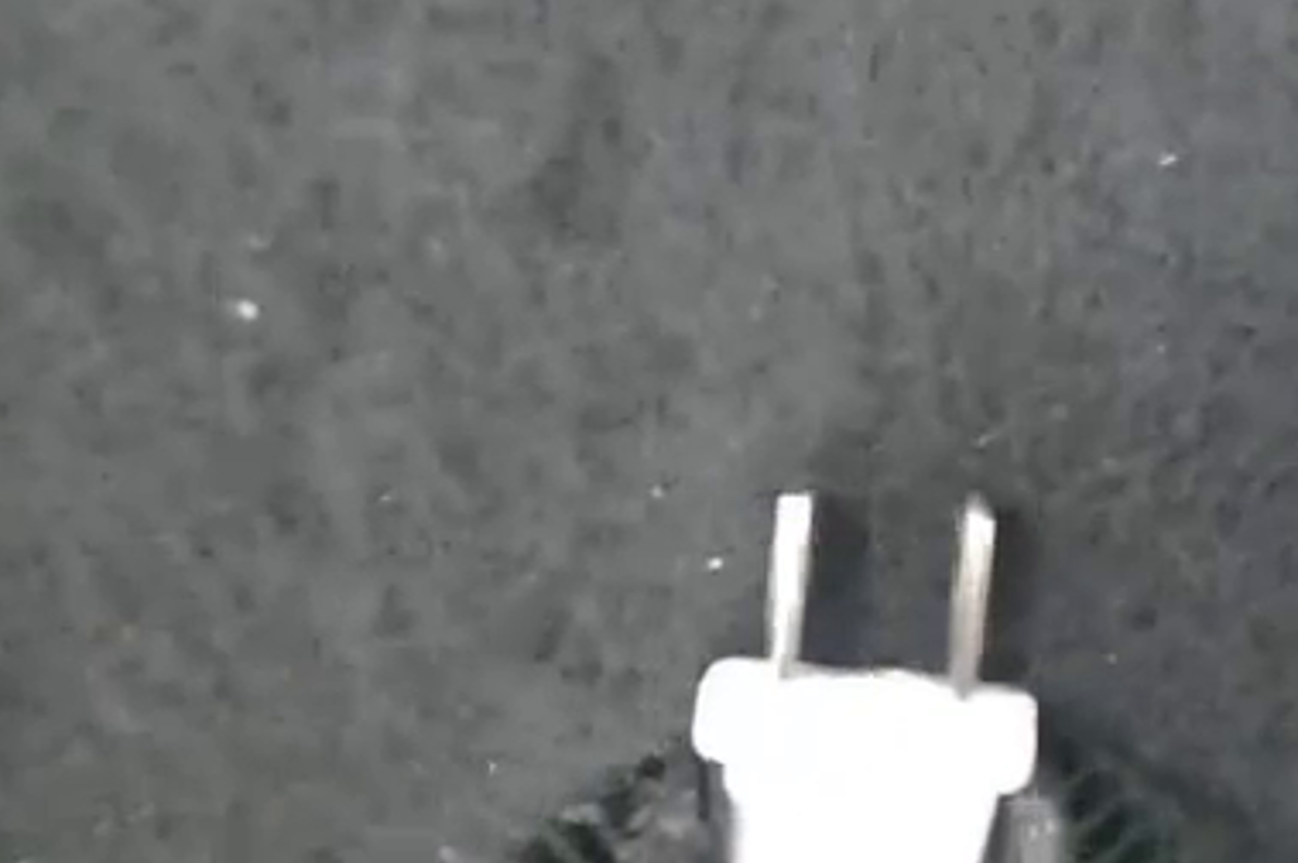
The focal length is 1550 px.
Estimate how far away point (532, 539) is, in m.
0.113
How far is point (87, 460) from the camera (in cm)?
11.4
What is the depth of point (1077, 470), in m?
0.108
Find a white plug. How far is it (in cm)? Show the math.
Pixel: (868, 779)
Endpoints: (736, 847), (1011, 793)
Span in pixels = √((1011 − 736)² + (847 − 793)²) = 280 px
Real span ≈ 2.0 cm
Distance = focal length × real span / span in pixels = 1550 × 2.0 / 280 = 11.1 cm
